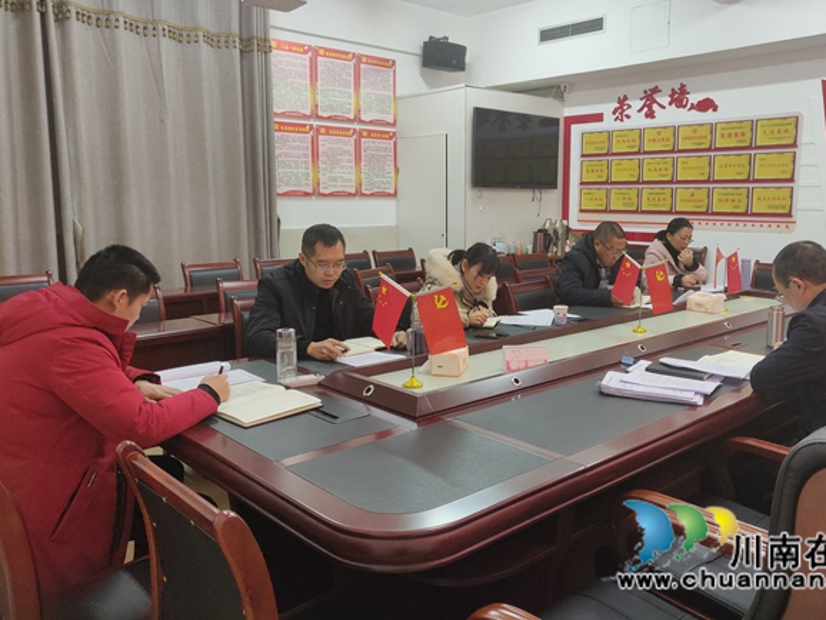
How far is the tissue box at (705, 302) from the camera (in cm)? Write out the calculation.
Edge pixels: (686, 300), (724, 303)
Physical size ≈ 20.8 cm
Size in the image = sqrt((724 - 686)^2 + (303 - 300)^2) = 38 px
Focal length ≈ 660 px
Depth = focal length * physical size / size in the image = 660 * 20.8 / 38 = 361.3 cm
